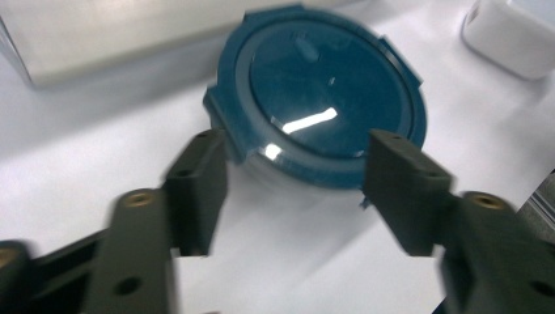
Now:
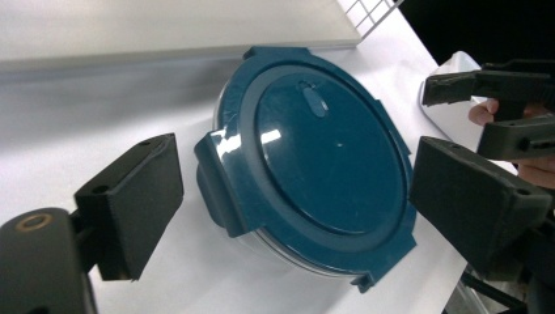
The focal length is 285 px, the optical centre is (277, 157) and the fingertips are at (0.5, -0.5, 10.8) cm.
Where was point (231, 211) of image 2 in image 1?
[231, 144]
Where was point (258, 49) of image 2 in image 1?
[252, 15]
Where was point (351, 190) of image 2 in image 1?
[345, 119]
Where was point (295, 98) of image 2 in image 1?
[286, 49]
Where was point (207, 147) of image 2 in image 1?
[209, 98]
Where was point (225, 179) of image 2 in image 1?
[224, 120]
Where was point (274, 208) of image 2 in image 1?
[265, 137]
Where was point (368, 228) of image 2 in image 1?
[364, 150]
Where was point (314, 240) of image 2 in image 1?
[305, 161]
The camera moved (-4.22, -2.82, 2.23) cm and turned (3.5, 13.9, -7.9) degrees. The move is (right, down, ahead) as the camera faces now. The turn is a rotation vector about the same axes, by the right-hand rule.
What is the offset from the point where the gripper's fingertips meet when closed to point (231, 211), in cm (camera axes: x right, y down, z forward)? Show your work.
Match in image 1: (231, 144)
Lens distortion: small
Without the rotation = (231, 144) rotated by (-3.5, -13.9, 7.9) degrees = (157, 149)
Shift in x = 157 − 231 = -74 px
Pixels from centre = 157 − 277 = -120 px
Depth = (focal length × move right − pixels from centre × move ahead) ÷ shift = (285 × (-4.22) − (-120) × 2.23) ÷ (-74) = (-1202.7 − (-267.6)) ÷ (-74) = -935.1 ÷ (-74) = 12.6 cm
Right of the camera = (x − centre x) × depth ÷ focal length = (231 − 277) × 12.6 ÷ 285 = -2.0 cm
Down from the camera = (y − centre y) × depth ÷ focal length = (211 − 157) × 12.6 ÷ 285 = 2.4 cm
Offset = (right, down, depth) − fingertips = (-2.0, 2.4, 12.6) − (0.5, -0.5, 10.8) = (-2.5, 2.9, 1.8) cm
Is that point where the fingertips would close? no
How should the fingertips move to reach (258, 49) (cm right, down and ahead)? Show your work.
Match in image 1: (252, 15)
Lens distortion: small
Without the rotation = (252, 15) rotated by (-3.5, -13.9, 7.9) degrees = (201, 24)
Shift in x = 201 − 258 = -57 px
Pixels from centre = 201 − 277 = -76 px
Depth = (focal length × move right − pixels from centre × move ahead) ÷ shift = (285 × (-4.22) − (-76) × 2.23) ÷ (-57) = (-1202.7 − (-169.48)) ÷ (-57) = -1033.22 ÷ (-57) = 18.1 cm
Right of the camera = (x − centre x) × depth ÷ focal length = (258 − 277) × 18.1 ÷ 285 = -1.2 cm
Down from the camera = (y − centre y) × depth ÷ focal length = (49 − 157) × 18.1 ÷ 285 = -6.9 cm
Offset = (right, down, depth) − fingertips = (-1.2, -6.9, 18.1) − (0.5, -0.5, 10.8) = (-1.7, -6.4, 7.3) cm
Is that point where the fingertips would close? no
